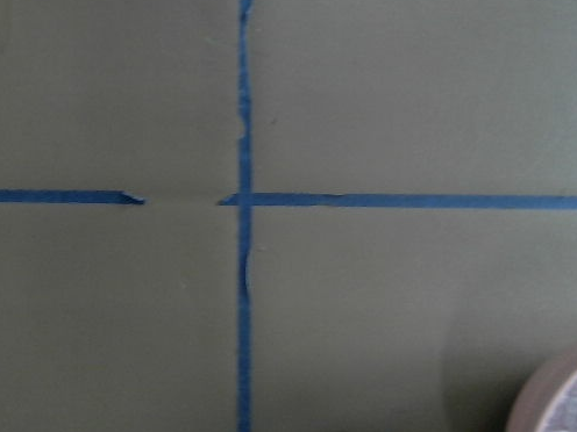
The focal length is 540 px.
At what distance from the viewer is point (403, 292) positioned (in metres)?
0.398

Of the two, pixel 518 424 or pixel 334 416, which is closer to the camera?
pixel 518 424

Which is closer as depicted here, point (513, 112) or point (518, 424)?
point (518, 424)

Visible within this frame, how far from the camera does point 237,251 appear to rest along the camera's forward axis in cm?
39.3

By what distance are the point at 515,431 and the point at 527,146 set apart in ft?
0.649

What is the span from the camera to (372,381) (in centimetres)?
39.6

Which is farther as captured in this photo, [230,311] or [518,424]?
[230,311]

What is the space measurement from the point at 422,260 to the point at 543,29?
190 mm

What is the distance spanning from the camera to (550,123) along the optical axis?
404 millimetres

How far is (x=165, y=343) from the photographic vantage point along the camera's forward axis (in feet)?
1.280

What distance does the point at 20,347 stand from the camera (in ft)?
1.267

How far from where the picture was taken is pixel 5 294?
386 millimetres

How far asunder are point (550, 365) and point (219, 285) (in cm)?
22.2

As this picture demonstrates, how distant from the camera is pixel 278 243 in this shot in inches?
15.54

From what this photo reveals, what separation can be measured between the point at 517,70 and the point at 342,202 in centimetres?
15.9

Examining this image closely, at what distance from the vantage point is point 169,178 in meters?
0.392

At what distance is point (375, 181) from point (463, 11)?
0.461 ft

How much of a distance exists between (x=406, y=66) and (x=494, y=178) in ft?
0.340

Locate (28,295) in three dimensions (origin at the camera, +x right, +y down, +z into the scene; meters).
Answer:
(-0.192, 0.059, 0.387)

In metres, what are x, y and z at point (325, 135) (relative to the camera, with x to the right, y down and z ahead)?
(0.027, -0.059, 0.397)

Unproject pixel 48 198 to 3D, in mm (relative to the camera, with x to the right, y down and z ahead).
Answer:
(-178, -13, 389)
